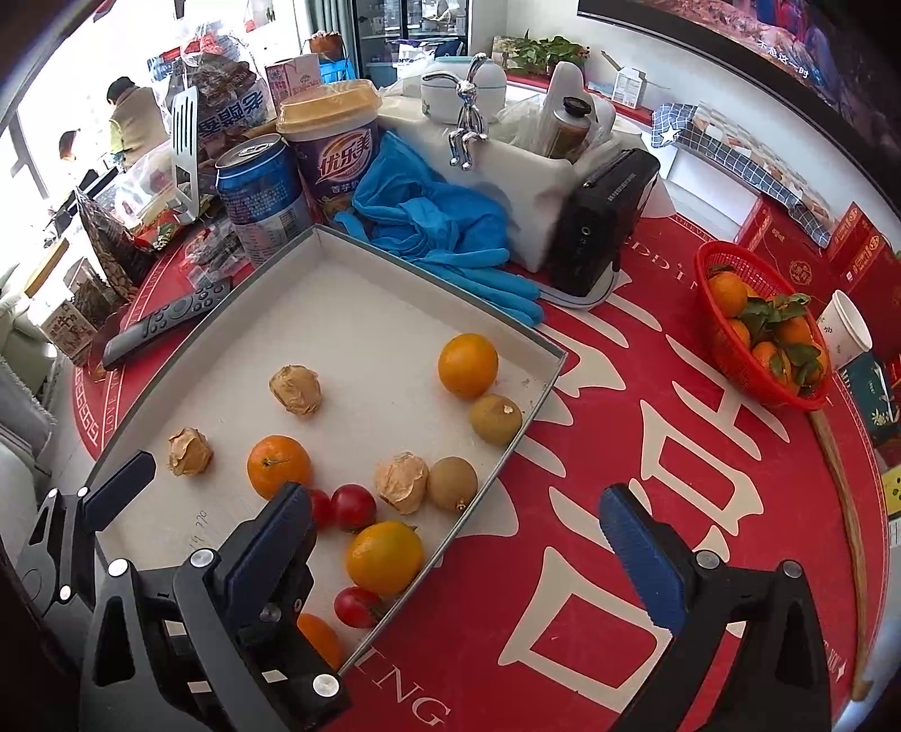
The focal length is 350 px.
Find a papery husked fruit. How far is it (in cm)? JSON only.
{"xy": [401, 482], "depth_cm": 16.2}
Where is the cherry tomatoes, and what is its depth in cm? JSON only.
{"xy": [353, 507], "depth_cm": 15.2}
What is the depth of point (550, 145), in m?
0.168
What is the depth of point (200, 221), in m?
0.305
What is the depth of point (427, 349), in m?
0.217
